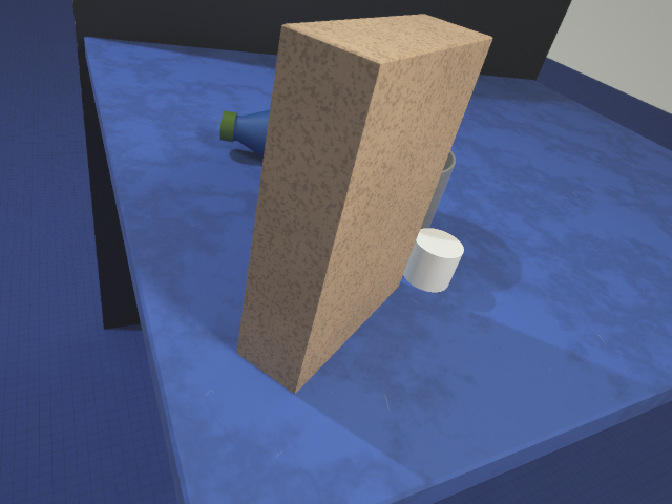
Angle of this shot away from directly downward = 55°
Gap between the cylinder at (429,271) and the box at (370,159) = 14 millimeters
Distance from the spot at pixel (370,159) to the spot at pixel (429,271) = 190 millimeters
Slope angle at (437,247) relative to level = 0°
